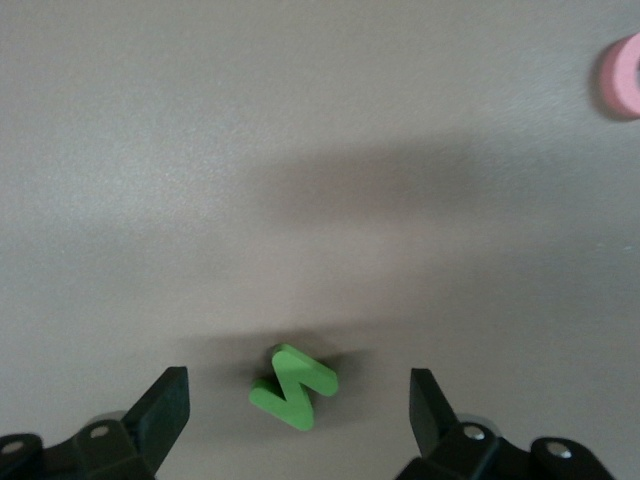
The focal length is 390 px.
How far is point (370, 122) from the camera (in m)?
0.158
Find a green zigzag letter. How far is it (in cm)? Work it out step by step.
Location: (296, 369)
Edge pixels: (277, 417), (311, 358)
Apparent span = sqrt((311 - 277)^2 + (417 - 358)^2) = 68 px
Physical span ≈ 3.1 cm
Depth = focal length * physical span / apparent span = 390 * 3.1 / 68 = 17.8 cm
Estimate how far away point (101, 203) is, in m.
0.166
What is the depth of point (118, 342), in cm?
17.7
